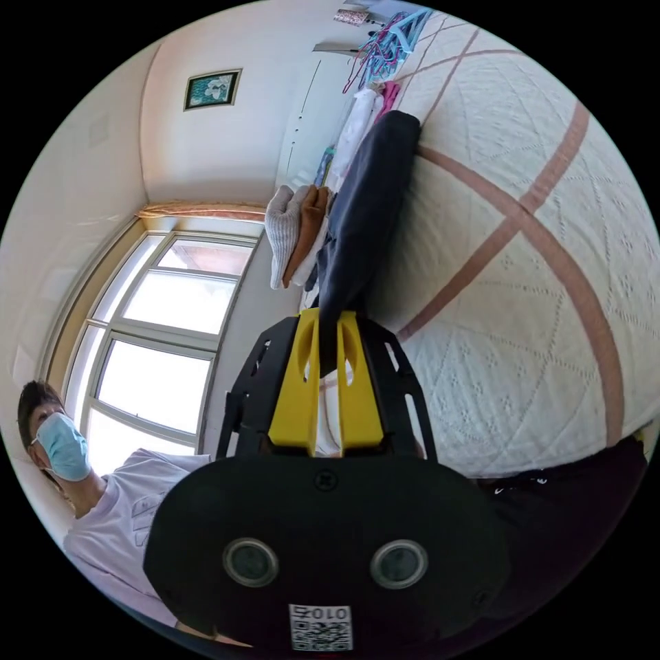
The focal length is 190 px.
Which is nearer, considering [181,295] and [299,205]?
[299,205]

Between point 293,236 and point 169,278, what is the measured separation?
1683mm

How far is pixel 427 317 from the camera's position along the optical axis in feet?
0.413

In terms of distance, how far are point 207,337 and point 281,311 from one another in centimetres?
59.9

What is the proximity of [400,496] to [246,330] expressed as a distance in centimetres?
140.1

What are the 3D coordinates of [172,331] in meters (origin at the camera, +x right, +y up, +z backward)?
(-1.234, 0.054, -1.201)

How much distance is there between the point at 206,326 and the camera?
53.55 inches

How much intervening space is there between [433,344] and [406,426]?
0.248ft

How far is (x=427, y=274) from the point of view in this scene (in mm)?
126

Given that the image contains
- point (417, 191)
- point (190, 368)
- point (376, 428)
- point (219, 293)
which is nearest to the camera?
point (376, 428)

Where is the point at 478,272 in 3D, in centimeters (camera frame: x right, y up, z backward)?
(8.3, 3.7, -8.6)

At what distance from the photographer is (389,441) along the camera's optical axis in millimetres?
60

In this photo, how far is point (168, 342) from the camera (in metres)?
1.169

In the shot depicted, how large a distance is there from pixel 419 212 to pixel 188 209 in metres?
2.403

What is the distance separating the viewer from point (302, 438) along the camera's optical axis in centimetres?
6.0

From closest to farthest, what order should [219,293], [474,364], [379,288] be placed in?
1. [474,364]
2. [379,288]
3. [219,293]

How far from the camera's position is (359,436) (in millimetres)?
61

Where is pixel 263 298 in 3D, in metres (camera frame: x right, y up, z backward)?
(-0.525, 0.310, -1.431)

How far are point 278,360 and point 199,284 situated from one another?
191.3 centimetres

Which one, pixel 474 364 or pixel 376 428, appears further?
pixel 474 364

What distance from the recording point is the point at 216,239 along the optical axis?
1.818m

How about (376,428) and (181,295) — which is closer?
(376,428)

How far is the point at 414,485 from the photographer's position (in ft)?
0.140
